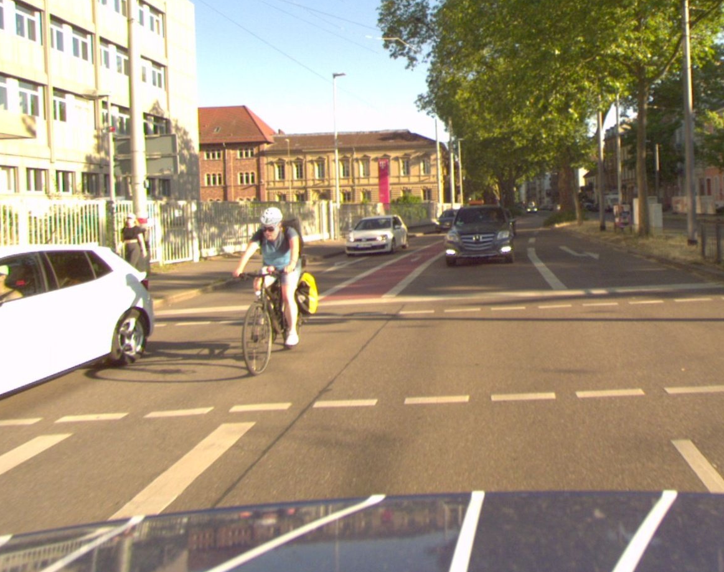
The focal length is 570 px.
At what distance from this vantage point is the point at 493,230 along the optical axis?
48.9 ft

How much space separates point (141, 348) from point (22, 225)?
10.7m

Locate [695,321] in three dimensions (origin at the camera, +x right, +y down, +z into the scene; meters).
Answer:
(4.35, 0.51, 6.81)

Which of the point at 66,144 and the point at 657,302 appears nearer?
the point at 657,302

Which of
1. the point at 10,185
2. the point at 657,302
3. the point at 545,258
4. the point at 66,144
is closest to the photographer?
the point at 657,302

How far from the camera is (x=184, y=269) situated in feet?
61.6

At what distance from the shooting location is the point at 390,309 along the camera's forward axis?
989 cm

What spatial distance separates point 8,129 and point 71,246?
9685 mm

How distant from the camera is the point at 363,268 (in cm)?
1716

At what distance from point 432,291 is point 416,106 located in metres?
33.0

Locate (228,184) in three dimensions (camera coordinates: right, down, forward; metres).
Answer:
(-17.37, -14.22, 82.07)

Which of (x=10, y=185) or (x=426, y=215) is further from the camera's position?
(x=426, y=215)

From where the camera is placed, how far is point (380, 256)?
69.6ft

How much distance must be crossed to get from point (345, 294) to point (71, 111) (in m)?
36.5

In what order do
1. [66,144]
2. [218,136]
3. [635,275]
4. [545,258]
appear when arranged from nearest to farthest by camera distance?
[635,275]
[545,258]
[66,144]
[218,136]

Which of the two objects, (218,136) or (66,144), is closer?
(66,144)

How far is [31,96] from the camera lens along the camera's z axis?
38984 millimetres

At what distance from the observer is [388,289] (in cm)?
1241

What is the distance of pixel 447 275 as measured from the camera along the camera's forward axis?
13.9 m

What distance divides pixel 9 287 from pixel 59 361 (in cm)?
81

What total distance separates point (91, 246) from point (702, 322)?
562 inches

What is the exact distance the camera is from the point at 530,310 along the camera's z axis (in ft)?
28.5

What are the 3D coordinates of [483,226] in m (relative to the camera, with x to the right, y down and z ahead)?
(3.46, -1.62, 15.43)
